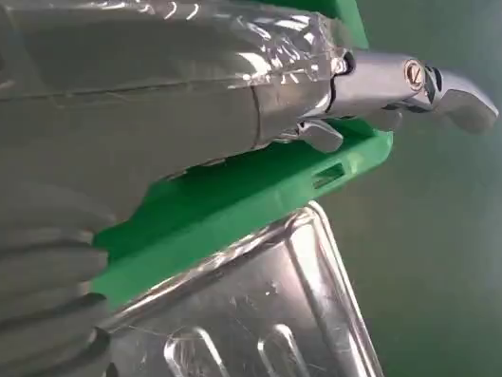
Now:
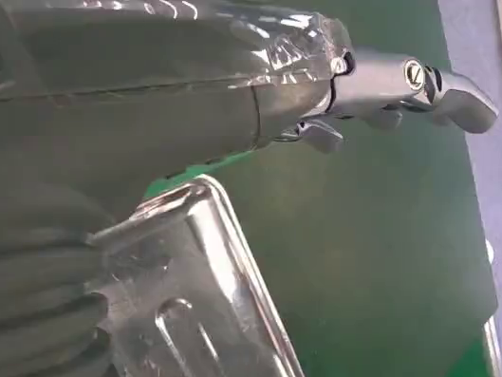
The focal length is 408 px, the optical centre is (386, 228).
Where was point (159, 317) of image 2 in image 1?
[261, 343]
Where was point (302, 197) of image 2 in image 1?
[378, 214]
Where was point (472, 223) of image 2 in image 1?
out of view
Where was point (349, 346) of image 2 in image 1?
[420, 364]
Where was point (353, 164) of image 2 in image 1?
[425, 178]
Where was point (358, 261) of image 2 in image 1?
[428, 277]
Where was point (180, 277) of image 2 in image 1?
[281, 304]
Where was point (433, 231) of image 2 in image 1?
[497, 243]
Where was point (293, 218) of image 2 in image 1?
[370, 235]
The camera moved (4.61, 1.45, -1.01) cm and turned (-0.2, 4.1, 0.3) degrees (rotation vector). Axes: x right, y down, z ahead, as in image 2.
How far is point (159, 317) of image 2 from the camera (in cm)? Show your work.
In image 1: (261, 343)
Lens distortion: small
Without the rotation = (261, 343) rotated by (0.2, -4.1, -0.3) degrees = (229, 345)
Shift in x = 229 - 159 = 70 px
Pixels from centre = 229 - 386 = -157 px
Depth = (focal length · move right - pixels from centre · move ahead) / shift = (408 · 4.61 - (-157) · (-1.01)) / 70 = (1880.88 - 158.57) / 70 = 1722.31 / 70 = 24.6 cm
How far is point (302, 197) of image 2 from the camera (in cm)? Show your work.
In image 1: (378, 214)
Lens distortion: small
Without the rotation = (378, 214) rotated by (0.2, -4.1, -0.3) degrees = (349, 213)
Shift in x = 349 - 302 = 47 px
Pixels from centre = 349 - 386 = -37 px
Depth = (focal length · move right - pixels from centre · move ahead) / shift = (408 · 4.61 - (-37) · (-1.01)) / 47 = (1880.88 - 37.37) / 47 = 1843.51 / 47 = 39.2 cm
